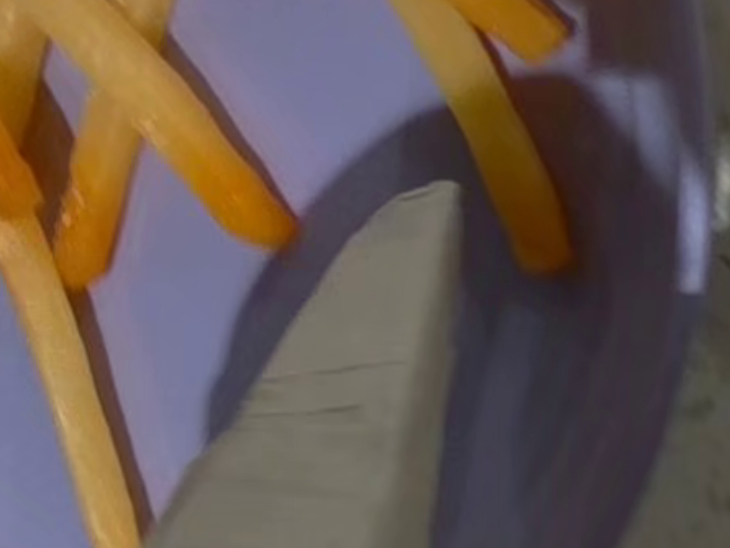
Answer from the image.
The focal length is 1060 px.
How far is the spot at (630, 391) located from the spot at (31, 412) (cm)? 11.3 cm
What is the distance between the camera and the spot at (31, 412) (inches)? 8.1 in
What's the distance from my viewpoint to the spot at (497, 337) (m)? 0.160 m
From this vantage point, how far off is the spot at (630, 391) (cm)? 14.5 cm
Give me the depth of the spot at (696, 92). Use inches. 5.3 in
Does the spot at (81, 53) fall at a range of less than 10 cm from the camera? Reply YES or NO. NO
